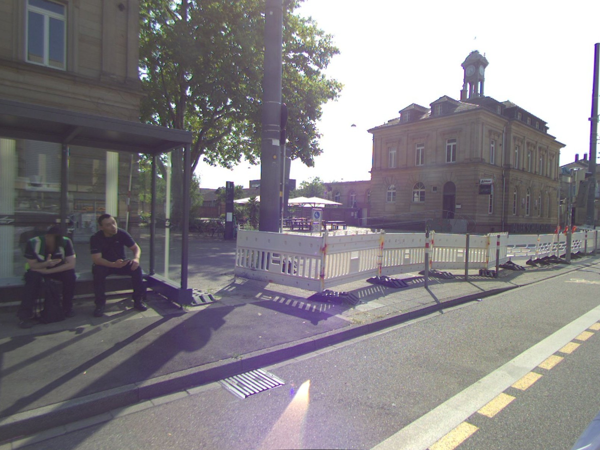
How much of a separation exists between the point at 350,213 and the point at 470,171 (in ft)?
50.4

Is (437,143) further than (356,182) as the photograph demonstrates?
No

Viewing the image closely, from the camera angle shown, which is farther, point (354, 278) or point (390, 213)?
point (390, 213)

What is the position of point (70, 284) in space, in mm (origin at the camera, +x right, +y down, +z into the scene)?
(-2980, 740, 5006)

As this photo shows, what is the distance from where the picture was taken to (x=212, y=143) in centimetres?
2796

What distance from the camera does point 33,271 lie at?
485cm

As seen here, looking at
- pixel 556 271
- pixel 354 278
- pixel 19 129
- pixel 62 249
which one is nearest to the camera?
pixel 62 249

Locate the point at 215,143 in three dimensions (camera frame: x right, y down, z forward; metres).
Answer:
(-6.28, -5.82, 28.00)

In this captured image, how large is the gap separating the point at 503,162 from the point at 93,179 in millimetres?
33676

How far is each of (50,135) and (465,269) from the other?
1029 cm

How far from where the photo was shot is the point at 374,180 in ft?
132

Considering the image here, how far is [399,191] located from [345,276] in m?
32.1

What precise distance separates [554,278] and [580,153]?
7626cm

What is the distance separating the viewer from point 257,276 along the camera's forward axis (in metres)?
7.28

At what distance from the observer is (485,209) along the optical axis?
31840 millimetres

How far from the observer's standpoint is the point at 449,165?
33.0m

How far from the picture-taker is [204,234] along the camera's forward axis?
2088cm

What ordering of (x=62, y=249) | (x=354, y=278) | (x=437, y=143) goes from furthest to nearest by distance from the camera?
(x=437, y=143) > (x=354, y=278) > (x=62, y=249)

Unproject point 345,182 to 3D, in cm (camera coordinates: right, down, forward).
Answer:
(628, -561, 5083)

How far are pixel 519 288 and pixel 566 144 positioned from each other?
46009mm

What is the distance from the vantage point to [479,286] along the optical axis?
25.7 ft

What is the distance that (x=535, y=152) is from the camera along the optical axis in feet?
122

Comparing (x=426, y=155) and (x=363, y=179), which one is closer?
(x=426, y=155)
